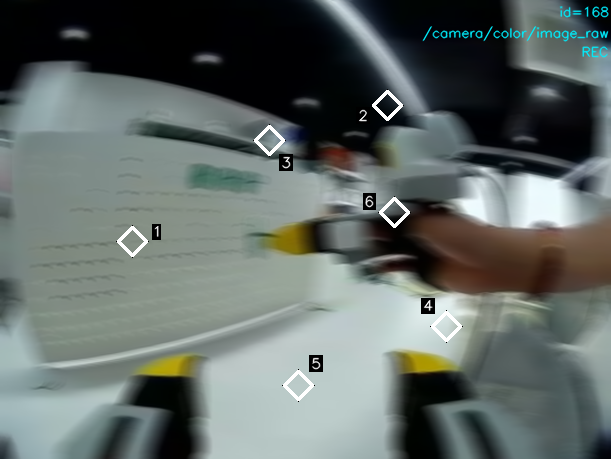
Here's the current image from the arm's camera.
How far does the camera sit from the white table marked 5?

12.2 inches

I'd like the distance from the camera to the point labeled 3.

108.9 inches

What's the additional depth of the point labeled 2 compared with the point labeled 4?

115.9 inches

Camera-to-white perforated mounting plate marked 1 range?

11.5 inches

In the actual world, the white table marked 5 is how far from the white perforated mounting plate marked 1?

13.7 inches

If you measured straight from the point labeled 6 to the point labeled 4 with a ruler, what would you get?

22.7 inches

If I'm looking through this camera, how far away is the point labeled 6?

6.5 inches

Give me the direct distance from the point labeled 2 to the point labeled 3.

88.6 inches

